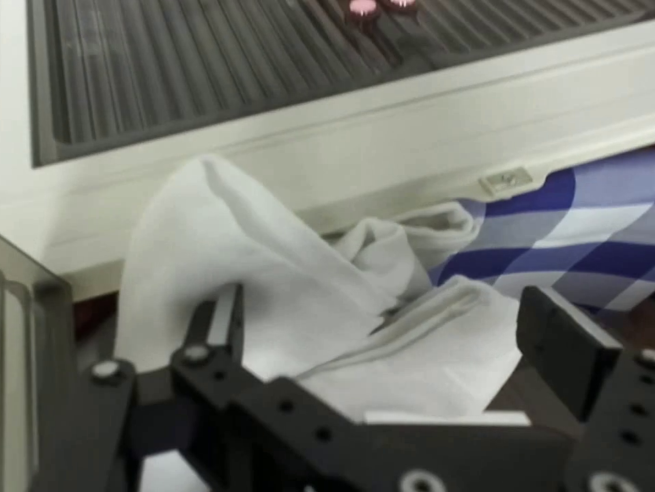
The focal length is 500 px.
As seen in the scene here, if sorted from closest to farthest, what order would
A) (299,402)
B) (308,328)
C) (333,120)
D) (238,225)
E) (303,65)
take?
1. (299,402)
2. (238,225)
3. (308,328)
4. (333,120)
5. (303,65)

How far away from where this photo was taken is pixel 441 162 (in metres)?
0.21

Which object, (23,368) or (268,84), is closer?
(23,368)

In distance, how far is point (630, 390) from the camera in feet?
0.34

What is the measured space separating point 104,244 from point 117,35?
0.16 m

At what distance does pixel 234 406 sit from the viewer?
94 mm

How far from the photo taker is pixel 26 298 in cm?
16.4

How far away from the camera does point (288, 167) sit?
0.693 ft

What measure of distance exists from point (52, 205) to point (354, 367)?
0.14m

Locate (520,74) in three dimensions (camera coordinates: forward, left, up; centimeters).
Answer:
(24.8, -9.2, 8.2)

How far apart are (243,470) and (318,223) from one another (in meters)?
0.12

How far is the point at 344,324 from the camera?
183 mm

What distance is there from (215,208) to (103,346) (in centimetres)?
8.5

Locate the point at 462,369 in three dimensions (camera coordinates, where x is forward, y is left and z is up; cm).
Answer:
(18.1, -4.7, -4.3)

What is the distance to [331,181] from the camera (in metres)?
0.21

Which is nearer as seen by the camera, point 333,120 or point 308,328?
point 308,328

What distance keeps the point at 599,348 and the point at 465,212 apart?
86 millimetres

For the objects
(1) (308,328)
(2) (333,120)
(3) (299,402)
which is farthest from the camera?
(2) (333,120)

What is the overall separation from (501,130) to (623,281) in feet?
0.59

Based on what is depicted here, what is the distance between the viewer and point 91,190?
20.3cm

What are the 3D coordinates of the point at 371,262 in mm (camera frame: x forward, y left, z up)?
(197, -17, -7)

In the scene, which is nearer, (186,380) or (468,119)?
(186,380)

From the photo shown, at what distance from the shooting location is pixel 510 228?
0.26 m
